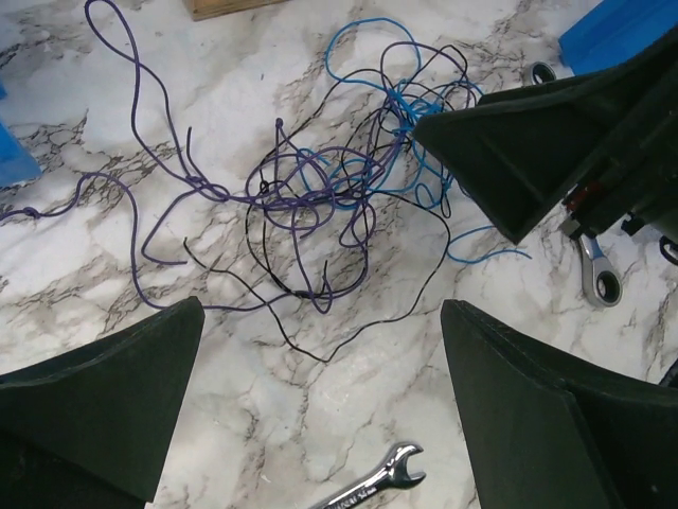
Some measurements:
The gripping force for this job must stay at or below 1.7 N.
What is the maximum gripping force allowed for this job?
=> The maximum gripping force allowed is 1.7 N.
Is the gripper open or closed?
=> It is open.
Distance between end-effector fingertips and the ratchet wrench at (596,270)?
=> Around 313 mm to the ratchet wrench at (596,270).
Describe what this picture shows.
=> Dark gripper fingers are spread over a marble-patterned surface with a tangle of purple, black and blue cords, some metal wrenches, and blue and wooden objects at the edges.
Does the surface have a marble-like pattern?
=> Yes, it does.
